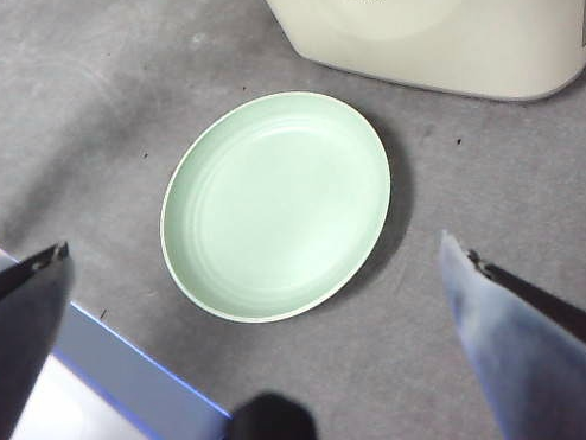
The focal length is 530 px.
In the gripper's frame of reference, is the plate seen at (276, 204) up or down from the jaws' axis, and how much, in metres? 0.126 down
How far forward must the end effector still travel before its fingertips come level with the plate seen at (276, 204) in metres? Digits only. 0.280
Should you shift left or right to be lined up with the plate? right
